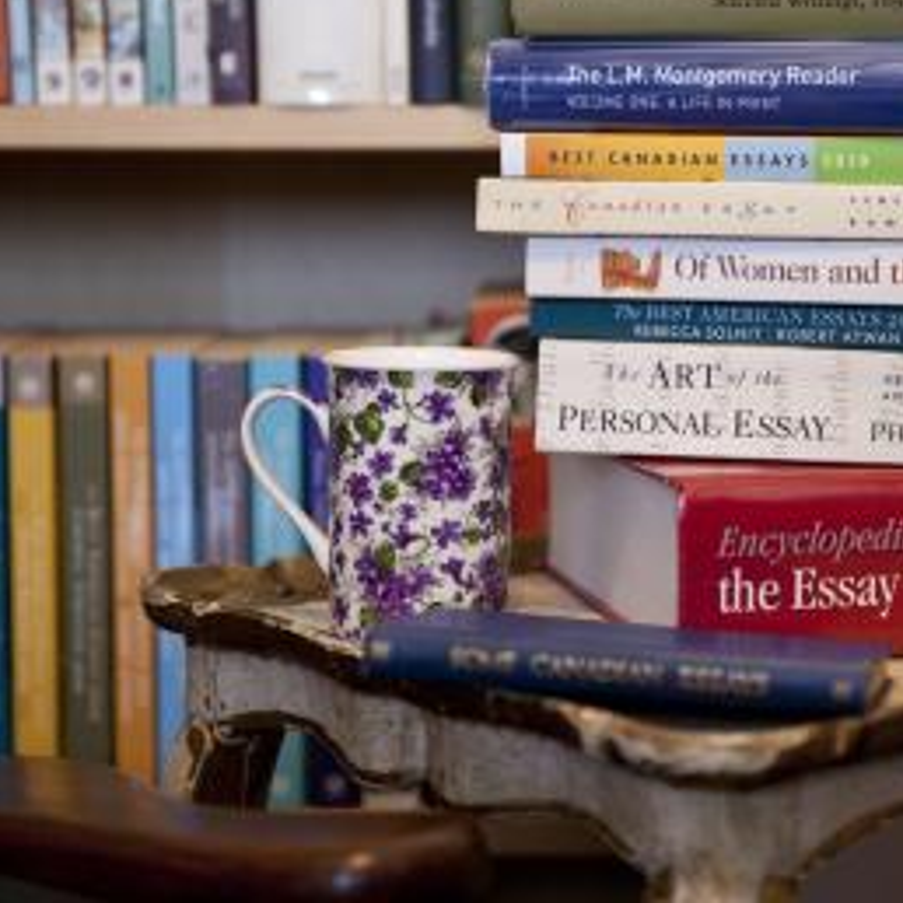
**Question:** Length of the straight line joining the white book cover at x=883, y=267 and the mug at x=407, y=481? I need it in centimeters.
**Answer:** 18.6 centimetres

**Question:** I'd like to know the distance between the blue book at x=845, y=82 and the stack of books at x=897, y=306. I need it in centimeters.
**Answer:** 8.2 centimetres

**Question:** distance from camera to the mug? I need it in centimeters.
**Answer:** Around 114.7 centimetres.

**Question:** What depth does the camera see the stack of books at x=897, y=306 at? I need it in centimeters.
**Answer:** Roughly 115.6 centimetres.

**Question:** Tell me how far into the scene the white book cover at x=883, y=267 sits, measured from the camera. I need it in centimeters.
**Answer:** I'd say 115.4 centimetres.

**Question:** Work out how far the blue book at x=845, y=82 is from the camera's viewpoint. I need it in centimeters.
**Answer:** Close to 115.0 centimetres.

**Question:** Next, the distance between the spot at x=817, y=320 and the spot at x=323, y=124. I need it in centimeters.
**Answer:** Estimated: 31.4 centimetres.

